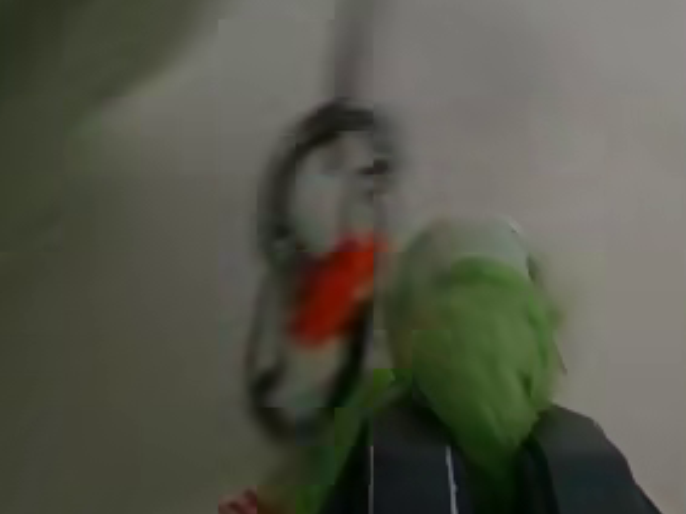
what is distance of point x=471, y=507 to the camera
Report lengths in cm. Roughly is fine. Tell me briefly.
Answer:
Point x=471, y=507 sits about 8 centimeters away.
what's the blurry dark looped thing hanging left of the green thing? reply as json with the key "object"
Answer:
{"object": "metal clip or carabiner"}
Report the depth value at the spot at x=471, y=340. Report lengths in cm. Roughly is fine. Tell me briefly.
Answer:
8 centimeters, roughly.
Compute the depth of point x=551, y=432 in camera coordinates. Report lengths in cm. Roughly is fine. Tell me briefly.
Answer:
About 8 centimeters.
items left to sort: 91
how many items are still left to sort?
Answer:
91 items
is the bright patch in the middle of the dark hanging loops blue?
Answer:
no, that patch is orange-red.
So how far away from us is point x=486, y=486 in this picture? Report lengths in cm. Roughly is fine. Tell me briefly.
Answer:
Close to 8 centimeters.
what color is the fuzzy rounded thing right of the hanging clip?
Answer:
mostly bright green
